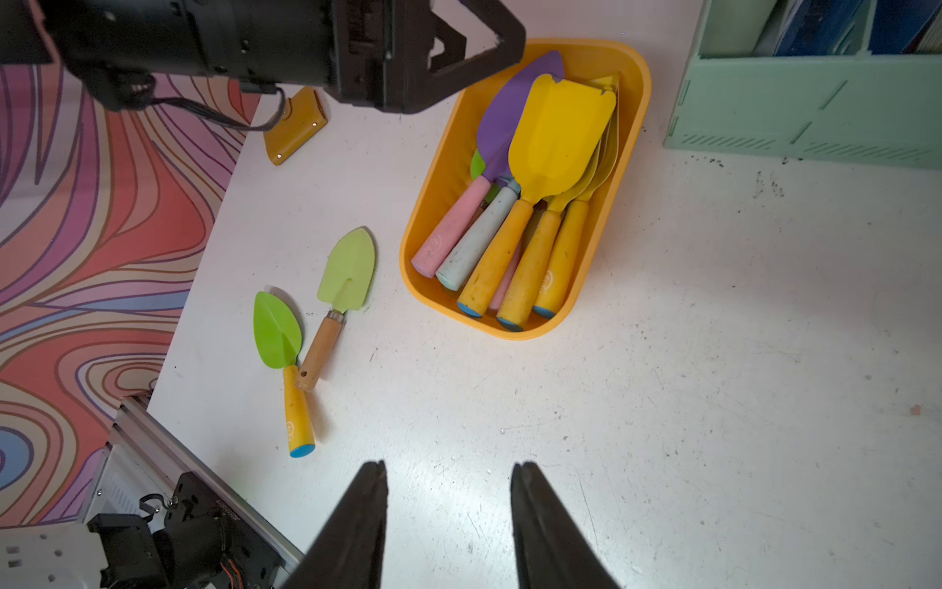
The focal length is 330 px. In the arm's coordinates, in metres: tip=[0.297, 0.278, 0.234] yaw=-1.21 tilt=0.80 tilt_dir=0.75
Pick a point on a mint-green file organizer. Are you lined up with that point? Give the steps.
Mint-green file organizer: at (805, 102)
Going straight down, the gripper lands at: (549, 419)
Gap right in the picture ≈ 0.188 m
Gap up in the picture ≈ 0.198 m
Picture right, in the arm's axes = (cos(yaw), sin(yaw)) = (cos(-1.21), sin(-1.21)) = (0.353, -0.936)
Picture up, in the arm's axes = (-sin(yaw), cos(yaw)) = (0.936, 0.353)
Move = gap right × picture right + gap up × picture up = 0.188 × (0.353, -0.936) + 0.198 × (0.936, 0.353) = (0.252, -0.106) m
Target = tip + move = (0.297, 0.278) + (0.252, -0.106) = (0.549, 0.172) m
Distance to move = √(0.252² + (-0.106)²) = 0.273 m
Lined up (within 0.02 m)? 0.273 ≥ 0.02, so no
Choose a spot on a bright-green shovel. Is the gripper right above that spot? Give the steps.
Bright-green shovel: at (277, 332)
Going straight down, the gripper lands at: (549, 419)
Gap right in the picture ≈ -0.340 m
Gap up in the picture ≈ 0.092 m
Picture right, in the arm's axes = (cos(yaw), sin(yaw)) = (cos(-1.21), sin(-1.21)) = (0.353, -0.936)
Picture up, in the arm's axes = (-sin(yaw), cos(yaw)) = (0.936, 0.353)
Move = gap right × picture right + gap up × picture up = -0.340 × (0.353, -0.936) + 0.092 × (0.936, 0.353) = (-0.034, 0.351) m
Target = tip + move = (0.297, 0.278) + (-0.034, 0.351) = (0.263, 0.629) m
Distance to move = √((-0.034)² + 0.351²) = 0.353 m
Lined up (within 0.02 m)? 0.353 ≥ 0.02, so no
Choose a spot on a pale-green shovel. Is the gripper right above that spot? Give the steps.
Pale-green shovel: at (349, 270)
Going straight down, the gripper lands at: (549, 419)
Gap right in the picture ≈ -0.232 m
Gap up in the picture ≈ 0.158 m
Picture right, in the arm's axes = (cos(yaw), sin(yaw)) = (cos(-1.21), sin(-1.21)) = (0.353, -0.936)
Picture up, in the arm's axes = (-sin(yaw), cos(yaw)) = (0.936, 0.353)
Move = gap right × picture right + gap up × picture up = -0.232 × (0.353, -0.936) + 0.158 × (0.936, 0.353) = (0.066, 0.273) m
Target = tip + move = (0.297, 0.278) + (0.066, 0.273) = (0.363, 0.551) m
Distance to move = √(0.066² + 0.273²) = 0.281 m
Lined up (within 0.02 m)? 0.281 ≥ 0.02, so no
